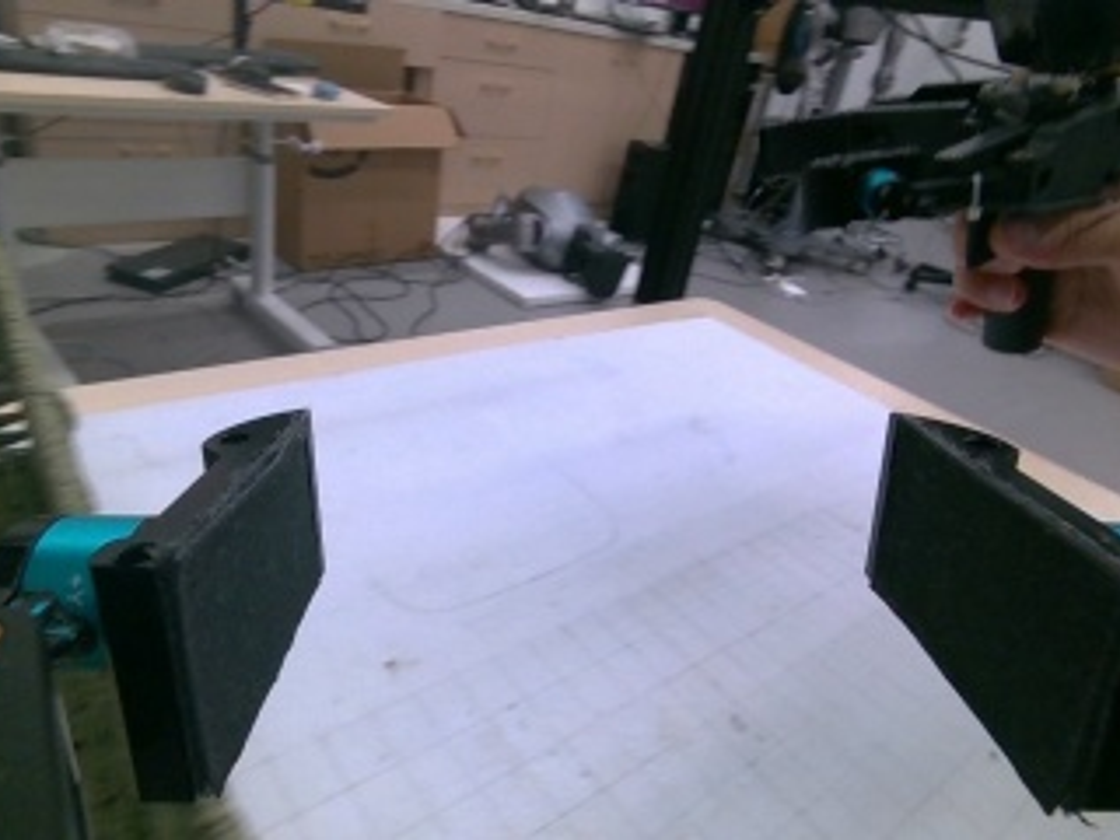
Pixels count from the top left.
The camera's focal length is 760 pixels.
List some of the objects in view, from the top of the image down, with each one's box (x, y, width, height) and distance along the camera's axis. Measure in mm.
1. wooden drawer cabinet: [441, 14, 112, 56], 2684 mm
2. wooden drawer cabinet: [434, 60, 119, 80], 2839 mm
3. black computer mouse: [161, 70, 45, 24], 1390 mm
4. cardboard box: [276, 91, 182, 179], 2450 mm
5. wooden drawer cabinet: [24, 119, 214, 39], 1873 mm
6. wooden drawer cabinet: [441, 140, 105, 74], 2957 mm

